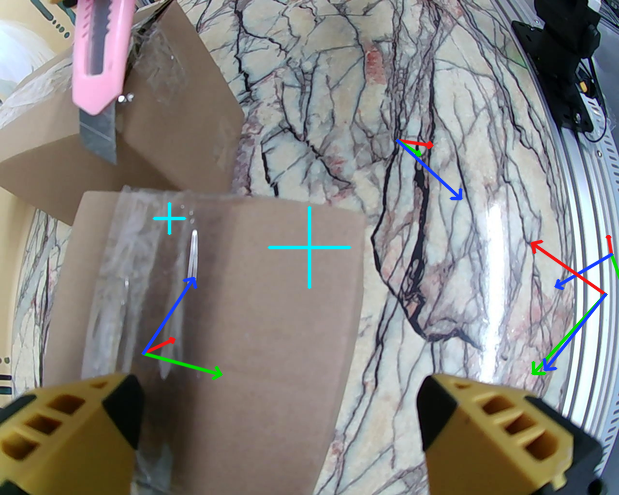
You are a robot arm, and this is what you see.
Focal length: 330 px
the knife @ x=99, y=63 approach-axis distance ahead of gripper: 5.9 centimetres
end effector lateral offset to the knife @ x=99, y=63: Left by 6.4 centimetres
